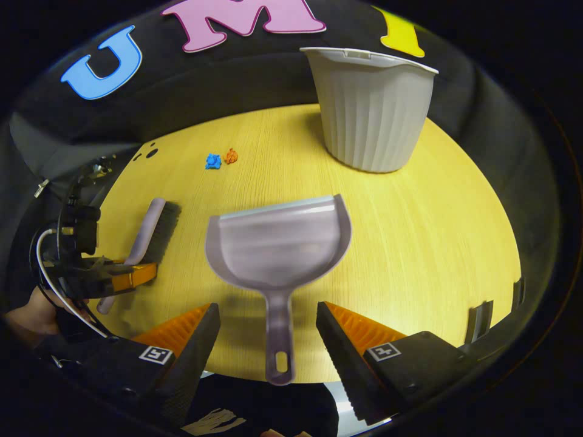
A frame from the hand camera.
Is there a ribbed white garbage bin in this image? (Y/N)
Y

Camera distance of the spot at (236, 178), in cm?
35.8 cm

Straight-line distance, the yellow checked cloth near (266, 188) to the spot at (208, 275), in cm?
no yellow checked cloth visible

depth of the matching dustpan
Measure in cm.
26.0 cm

